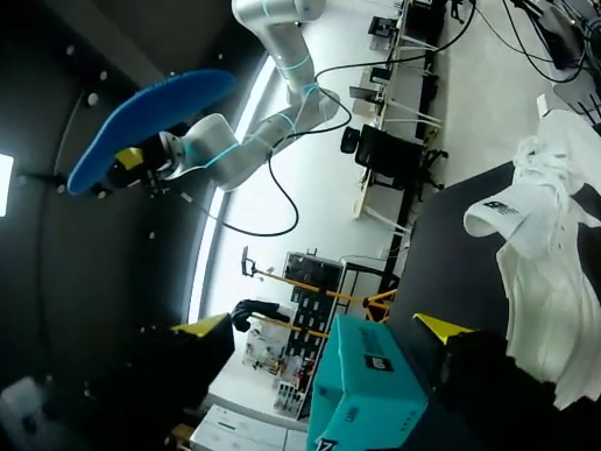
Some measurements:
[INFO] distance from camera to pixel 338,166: 3.169 m
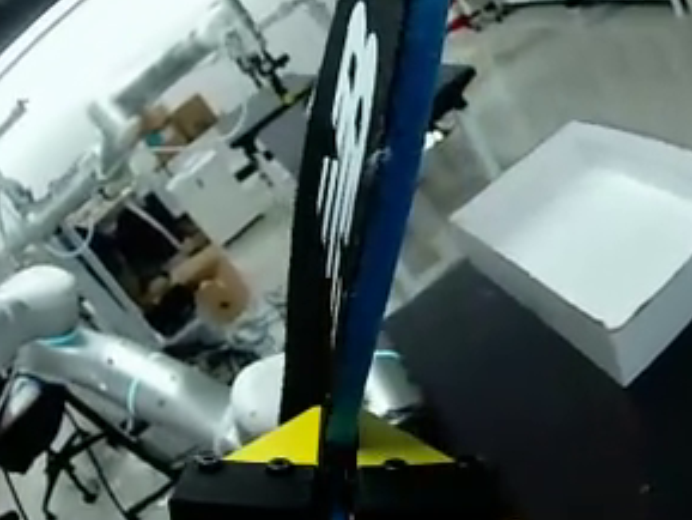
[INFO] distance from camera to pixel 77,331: 0.663 m
